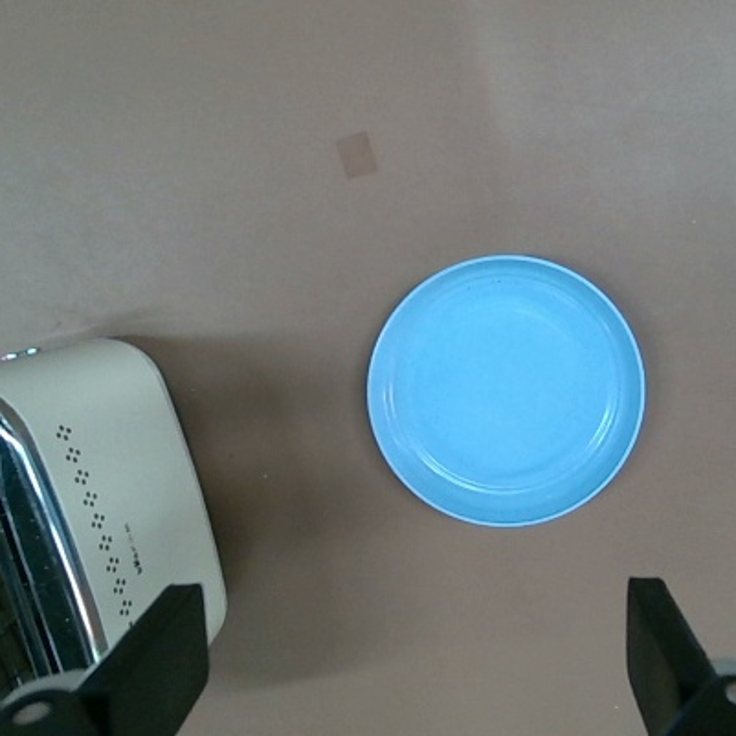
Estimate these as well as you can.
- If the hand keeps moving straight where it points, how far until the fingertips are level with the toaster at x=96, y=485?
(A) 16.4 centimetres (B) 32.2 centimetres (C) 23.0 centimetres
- (C)
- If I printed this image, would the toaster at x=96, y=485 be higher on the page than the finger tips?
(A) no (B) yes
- (B)
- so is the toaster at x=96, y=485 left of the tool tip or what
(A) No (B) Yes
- (B)
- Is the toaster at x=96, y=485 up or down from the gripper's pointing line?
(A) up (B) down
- (B)
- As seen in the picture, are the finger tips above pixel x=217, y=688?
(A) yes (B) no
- (A)
